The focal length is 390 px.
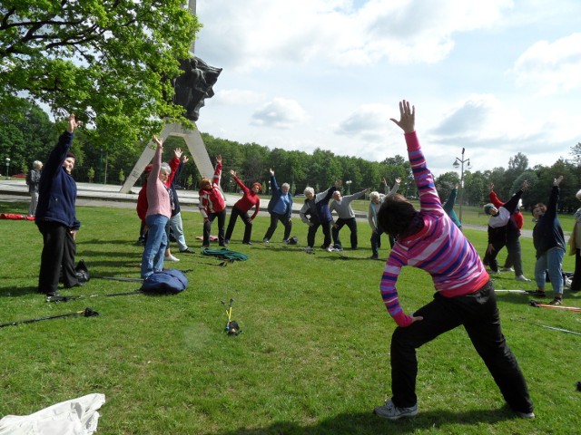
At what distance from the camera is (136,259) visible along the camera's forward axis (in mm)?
9305

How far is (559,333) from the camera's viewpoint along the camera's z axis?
5.96m

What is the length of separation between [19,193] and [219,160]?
66.6 ft

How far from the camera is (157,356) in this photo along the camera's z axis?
4305 millimetres

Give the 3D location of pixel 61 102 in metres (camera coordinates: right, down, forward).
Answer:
(-10.47, -5.25, 17.86)

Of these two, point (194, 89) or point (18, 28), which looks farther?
point (194, 89)

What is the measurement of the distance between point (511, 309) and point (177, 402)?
20.5ft

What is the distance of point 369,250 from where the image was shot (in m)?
14.0

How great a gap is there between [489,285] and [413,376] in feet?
3.28

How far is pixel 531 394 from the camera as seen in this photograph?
397cm

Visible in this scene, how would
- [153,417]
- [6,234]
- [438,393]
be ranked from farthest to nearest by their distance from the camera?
[6,234]
[438,393]
[153,417]

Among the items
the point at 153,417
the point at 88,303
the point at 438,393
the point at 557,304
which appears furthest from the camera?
the point at 557,304

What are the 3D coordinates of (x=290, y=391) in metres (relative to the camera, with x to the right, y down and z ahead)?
(0.00, 1.67, 3.76)

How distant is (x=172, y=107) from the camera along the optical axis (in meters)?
21.2

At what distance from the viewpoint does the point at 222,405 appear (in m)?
3.44

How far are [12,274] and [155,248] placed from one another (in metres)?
2.67

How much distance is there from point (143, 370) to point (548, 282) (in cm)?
1017

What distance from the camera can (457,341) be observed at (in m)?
5.25

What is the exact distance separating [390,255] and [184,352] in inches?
104

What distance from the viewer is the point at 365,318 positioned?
6102mm

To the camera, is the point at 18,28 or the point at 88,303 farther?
the point at 18,28

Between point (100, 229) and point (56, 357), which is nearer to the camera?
point (56, 357)

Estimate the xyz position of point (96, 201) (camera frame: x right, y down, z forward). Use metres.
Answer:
(-12.27, -1.01, 24.75)
